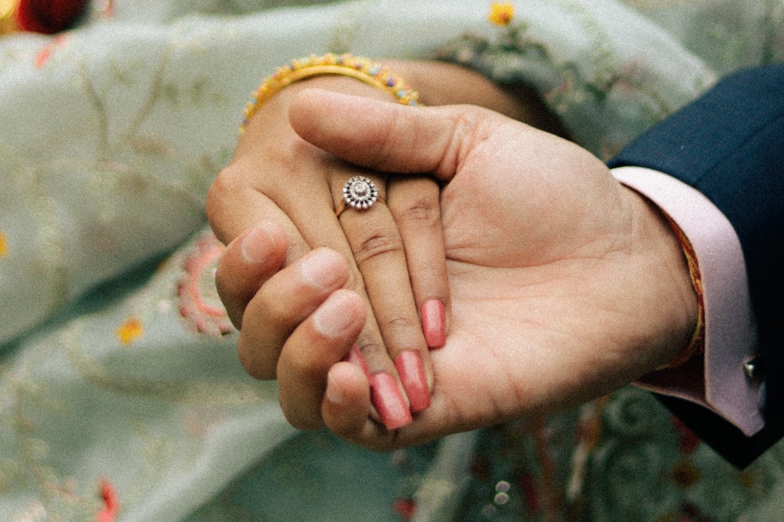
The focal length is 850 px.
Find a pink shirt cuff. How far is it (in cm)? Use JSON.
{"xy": [718, 298], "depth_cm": 27.8}
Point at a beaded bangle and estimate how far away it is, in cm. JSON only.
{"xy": [331, 68], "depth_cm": 30.7}
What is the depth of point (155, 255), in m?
0.353
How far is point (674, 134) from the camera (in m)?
0.295
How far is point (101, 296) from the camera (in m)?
0.348
